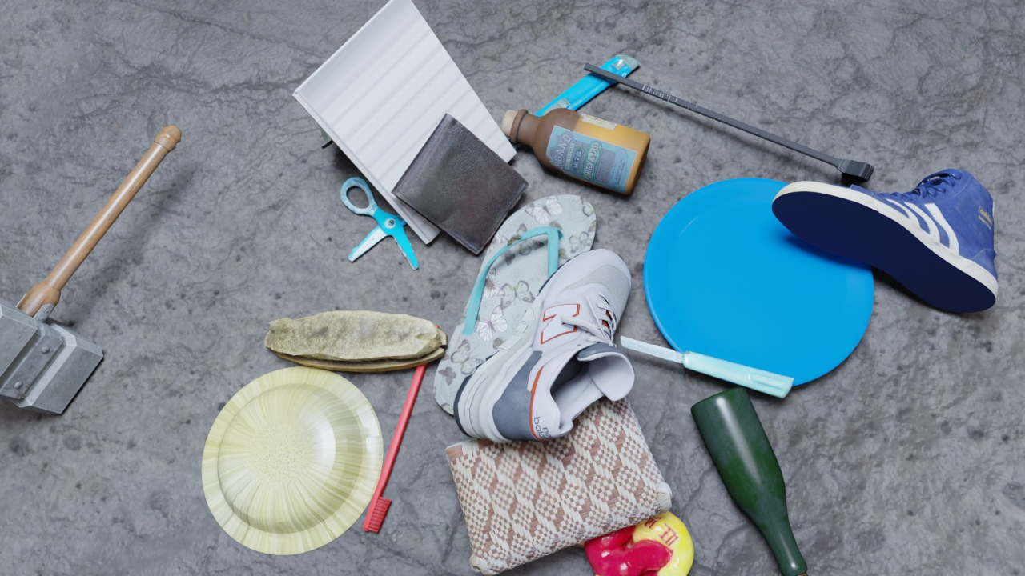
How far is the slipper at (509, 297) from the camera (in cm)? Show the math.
Edges: (587, 201), (433, 385)
True size across the view ≈ 24.5 cm
Size in pixels = √((587 − 433)² + (385 − 201)²) = 240 px
Focal length ≈ 730 px
Distance = focal length × true size / size in pixels = 730 × 24.5 / 240 = 74.5 cm
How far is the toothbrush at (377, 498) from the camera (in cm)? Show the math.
Edges: (425, 364), (369, 531)
True size across the view ≈ 17.6 cm
Size in pixels = √((425 − 369)² + (531 − 364)²) = 176 px
Distance = focal length × true size / size in pixels = 730 × 17.6 / 176 = 73.0 cm
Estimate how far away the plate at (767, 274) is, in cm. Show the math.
Edges: (642, 277), (873, 277)
True size across the view ≈ 23.4 cm
Size in pixels = 873 − 642 = 231 px
Distance = focal length × true size / size in pixels = 730 × 23.4 / 231 = 73.9 cm
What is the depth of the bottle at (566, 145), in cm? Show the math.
Edges: (502, 121), (643, 166)
True size across the view ≈ 16.0 cm
Size in pixels = √((643 − 502)² + (166 − 121)²) = 148 px
Distance = focal length × true size / size in pixels = 730 × 16.0 / 148 = 78.9 cm
